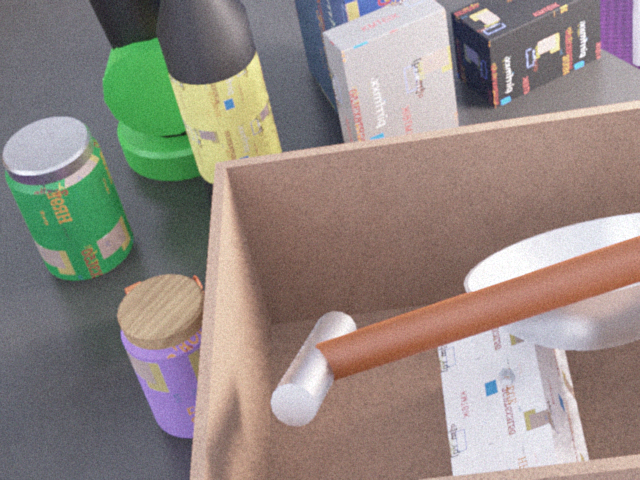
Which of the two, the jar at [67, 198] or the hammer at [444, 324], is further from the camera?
The jar.

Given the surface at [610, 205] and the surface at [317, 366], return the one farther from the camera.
The surface at [610, 205].

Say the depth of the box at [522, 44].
1081 mm.

